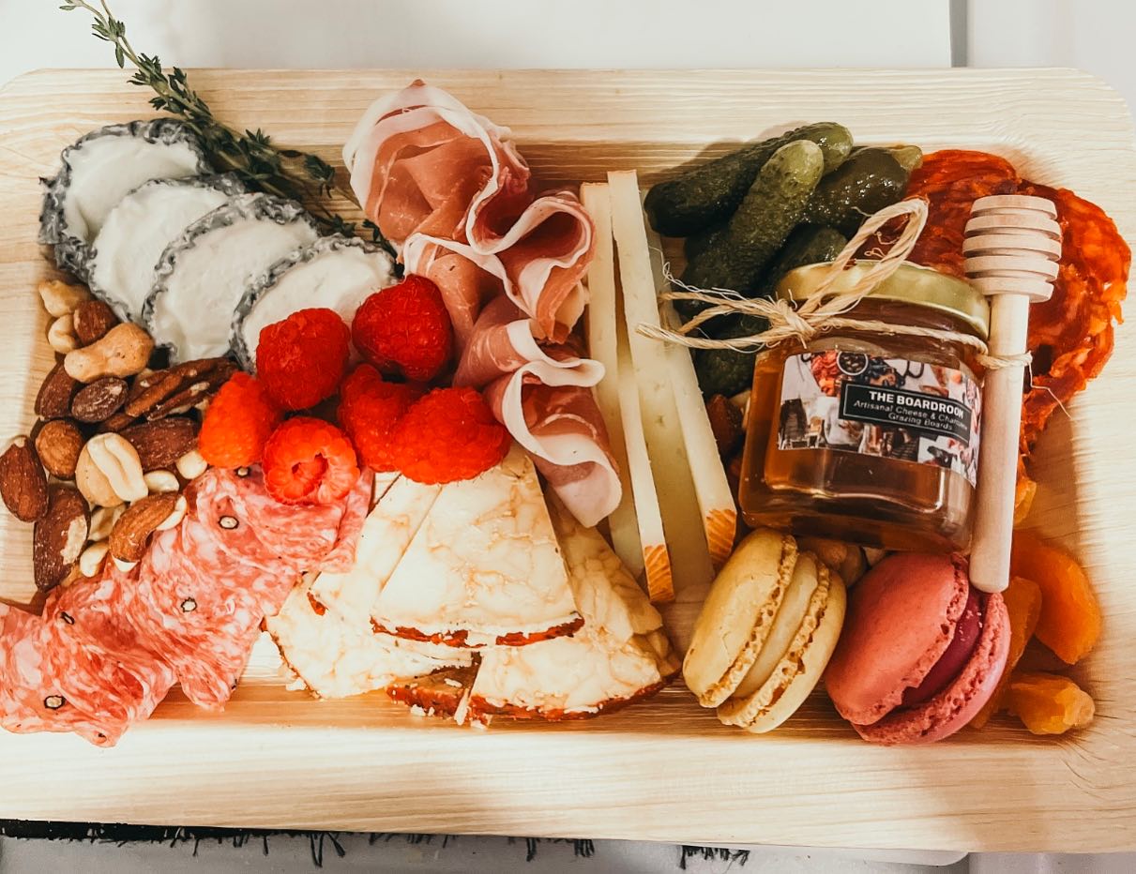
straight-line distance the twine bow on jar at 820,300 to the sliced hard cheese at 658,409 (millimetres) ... 49
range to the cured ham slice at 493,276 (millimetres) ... 238
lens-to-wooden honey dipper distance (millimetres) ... 218
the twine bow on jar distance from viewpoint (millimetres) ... 214
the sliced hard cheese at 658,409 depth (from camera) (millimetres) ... 240
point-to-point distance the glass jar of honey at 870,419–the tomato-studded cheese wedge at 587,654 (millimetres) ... 86
